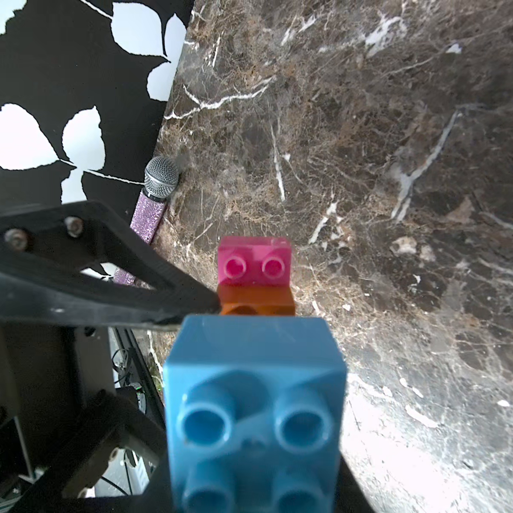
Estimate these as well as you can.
- distance from camera to the pink brick at x=253, y=259 (inches)?
= 4.7
- What is the real-world size of the pink brick at x=253, y=259 at its longest (inches)?
= 1.2
